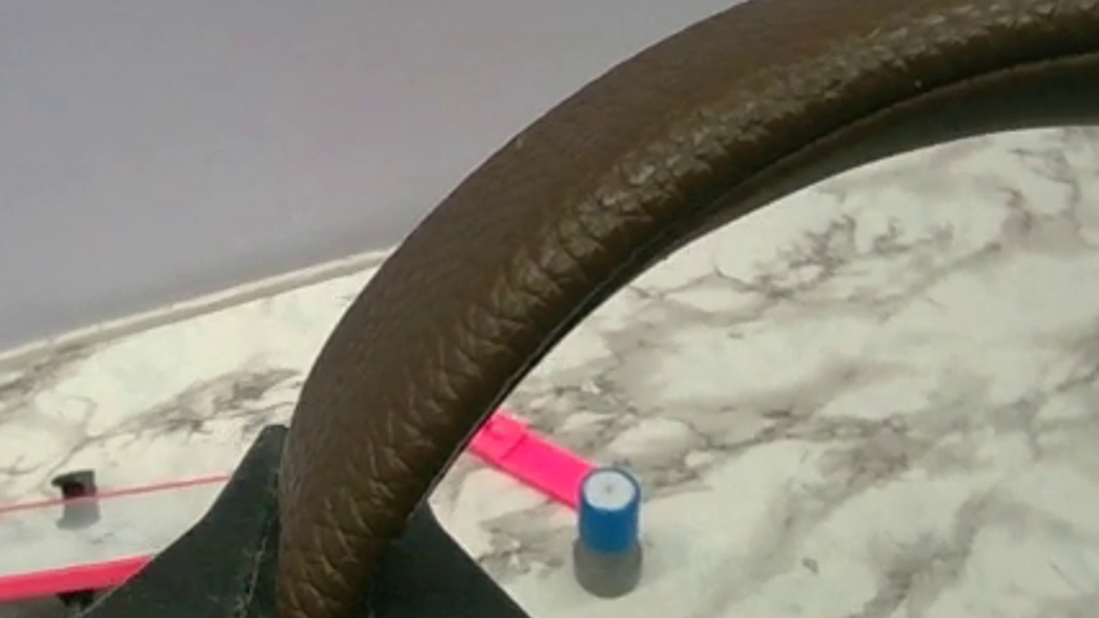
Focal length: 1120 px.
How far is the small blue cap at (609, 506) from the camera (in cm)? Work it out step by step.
True size ≈ 3.9 cm
Endpoints: (605, 552), (613, 468)
Size in pixels = sqrt((613 - 605)^2 + (552 - 468)^2) = 84 px
Depth = focal length * true size / size in pixels = 1120 * 3.9 / 84 = 52.0 cm
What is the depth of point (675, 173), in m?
0.079
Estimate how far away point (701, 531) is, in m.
0.545
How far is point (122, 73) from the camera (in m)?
0.609
